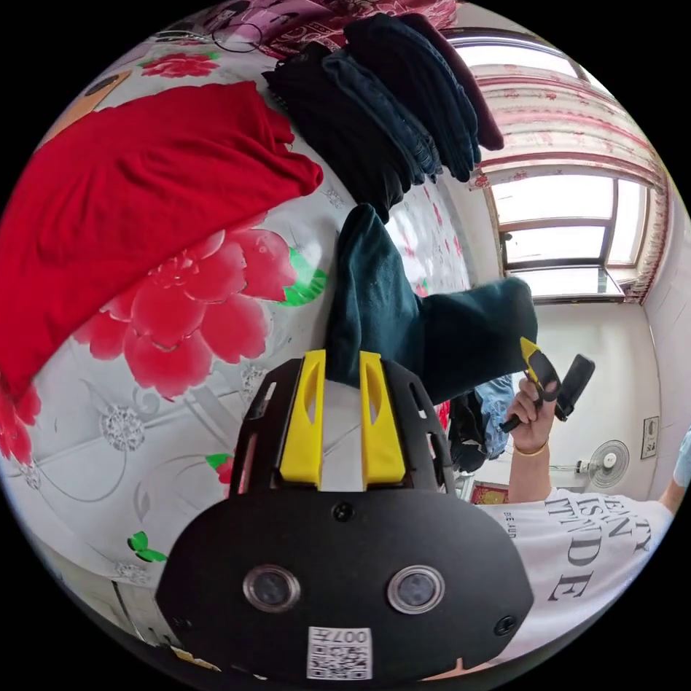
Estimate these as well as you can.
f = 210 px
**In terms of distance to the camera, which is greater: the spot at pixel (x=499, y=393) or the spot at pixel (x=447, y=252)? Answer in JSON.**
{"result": "spot at pixel (x=447, y=252)"}

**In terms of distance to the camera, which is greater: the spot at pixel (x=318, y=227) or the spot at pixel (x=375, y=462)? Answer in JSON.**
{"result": "spot at pixel (x=318, y=227)"}

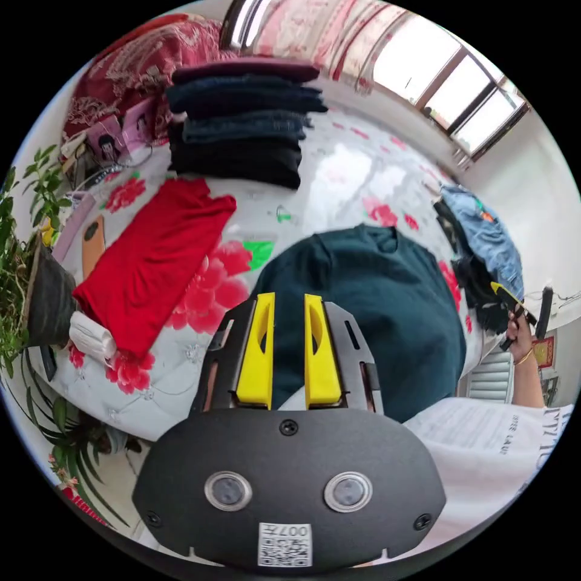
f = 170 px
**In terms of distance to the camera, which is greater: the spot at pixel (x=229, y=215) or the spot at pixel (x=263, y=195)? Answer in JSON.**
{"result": "spot at pixel (x=263, y=195)"}

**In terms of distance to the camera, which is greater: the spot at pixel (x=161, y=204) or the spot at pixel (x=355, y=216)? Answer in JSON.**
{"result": "spot at pixel (x=355, y=216)"}

